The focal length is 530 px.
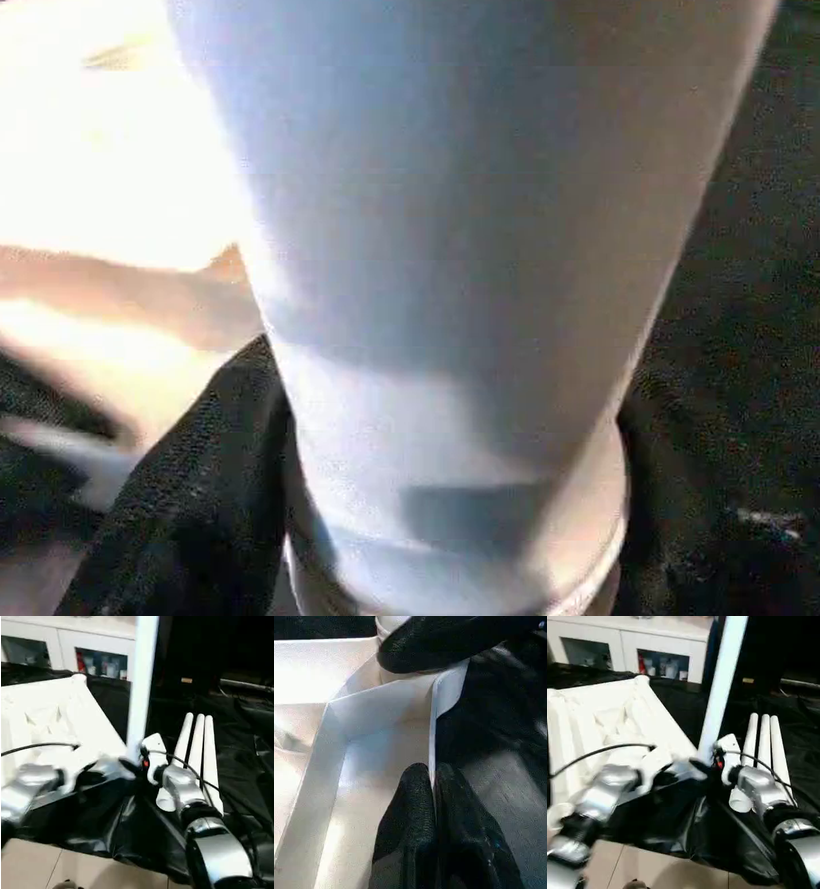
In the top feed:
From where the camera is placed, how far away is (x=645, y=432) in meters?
0.075

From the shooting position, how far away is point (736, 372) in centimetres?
14.4

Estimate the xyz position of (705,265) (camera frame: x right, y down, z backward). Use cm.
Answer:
(9.6, -1.4, -17.2)

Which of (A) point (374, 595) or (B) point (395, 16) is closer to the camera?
(B) point (395, 16)

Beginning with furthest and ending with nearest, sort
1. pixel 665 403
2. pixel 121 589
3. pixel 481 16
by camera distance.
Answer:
pixel 665 403, pixel 121 589, pixel 481 16

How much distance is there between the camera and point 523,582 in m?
0.072

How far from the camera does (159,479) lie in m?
0.066

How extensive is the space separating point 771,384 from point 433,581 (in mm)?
117

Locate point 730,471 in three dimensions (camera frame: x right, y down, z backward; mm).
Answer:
(40, 21, -67)

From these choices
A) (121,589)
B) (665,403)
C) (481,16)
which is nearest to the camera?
(481,16)

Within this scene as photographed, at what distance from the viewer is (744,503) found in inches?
2.49

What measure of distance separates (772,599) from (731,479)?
13 mm

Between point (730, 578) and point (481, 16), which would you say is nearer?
point (481, 16)

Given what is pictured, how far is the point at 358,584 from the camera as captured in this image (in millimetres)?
75

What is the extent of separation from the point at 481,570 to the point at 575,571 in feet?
0.045

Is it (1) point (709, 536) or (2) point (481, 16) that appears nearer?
(2) point (481, 16)

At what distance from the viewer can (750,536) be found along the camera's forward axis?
6.2 cm

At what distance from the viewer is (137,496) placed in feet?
0.210

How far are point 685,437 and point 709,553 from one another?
15mm

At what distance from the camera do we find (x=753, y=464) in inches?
2.62

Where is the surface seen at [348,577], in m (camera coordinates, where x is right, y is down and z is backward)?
(-0.009, 0.039, -0.076)

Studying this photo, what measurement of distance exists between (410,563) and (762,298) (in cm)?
14.5
